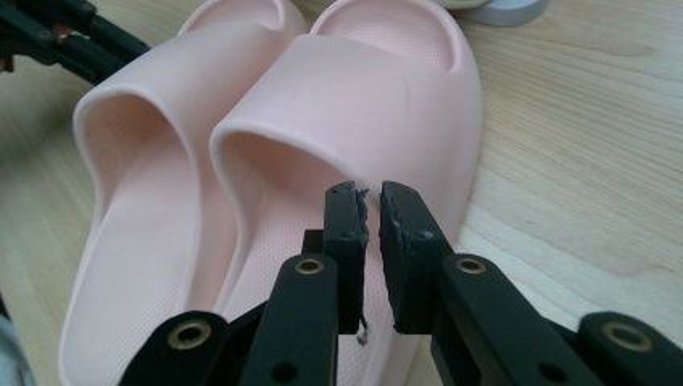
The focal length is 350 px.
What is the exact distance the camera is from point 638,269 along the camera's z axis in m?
0.140

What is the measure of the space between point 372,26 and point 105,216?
0.623 feet

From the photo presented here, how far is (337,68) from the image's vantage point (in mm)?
134

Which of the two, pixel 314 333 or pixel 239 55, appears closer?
pixel 314 333

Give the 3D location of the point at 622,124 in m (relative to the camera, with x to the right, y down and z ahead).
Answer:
(0.132, -0.032, 0.163)

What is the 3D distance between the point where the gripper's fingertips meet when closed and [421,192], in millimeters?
29

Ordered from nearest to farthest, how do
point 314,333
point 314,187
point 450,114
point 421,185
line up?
1. point 314,333
2. point 421,185
3. point 450,114
4. point 314,187

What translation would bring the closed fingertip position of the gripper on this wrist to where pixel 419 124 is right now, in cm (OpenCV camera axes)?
(2.1, -3.2, 1.9)

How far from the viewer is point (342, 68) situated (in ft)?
0.440

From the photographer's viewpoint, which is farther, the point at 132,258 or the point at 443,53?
the point at 132,258

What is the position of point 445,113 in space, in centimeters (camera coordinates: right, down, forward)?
(4.5, -3.4, 15.0)

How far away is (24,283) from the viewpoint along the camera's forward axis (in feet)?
0.805

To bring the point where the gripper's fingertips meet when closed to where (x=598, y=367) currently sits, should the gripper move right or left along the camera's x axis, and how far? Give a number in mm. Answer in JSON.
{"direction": "right", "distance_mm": 31}

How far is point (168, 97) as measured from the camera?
0.486 ft

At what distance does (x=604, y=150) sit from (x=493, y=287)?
0.139 metres

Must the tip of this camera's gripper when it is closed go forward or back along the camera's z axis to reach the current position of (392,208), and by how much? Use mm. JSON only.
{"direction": "back", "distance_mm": 24}

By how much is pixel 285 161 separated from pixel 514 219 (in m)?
0.112

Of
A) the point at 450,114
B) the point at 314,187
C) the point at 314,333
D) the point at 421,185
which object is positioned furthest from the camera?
the point at 314,187

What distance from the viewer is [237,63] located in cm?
18.3

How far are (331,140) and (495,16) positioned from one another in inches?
6.29

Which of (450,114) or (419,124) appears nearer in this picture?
(419,124)

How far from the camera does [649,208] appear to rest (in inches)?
5.77

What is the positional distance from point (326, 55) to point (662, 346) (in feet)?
0.439

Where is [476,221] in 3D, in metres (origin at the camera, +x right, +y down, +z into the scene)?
(0.065, 0.014, 0.167)

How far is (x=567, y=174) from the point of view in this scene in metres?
0.162

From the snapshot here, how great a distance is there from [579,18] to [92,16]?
0.295m

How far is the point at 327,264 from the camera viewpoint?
7.1 cm
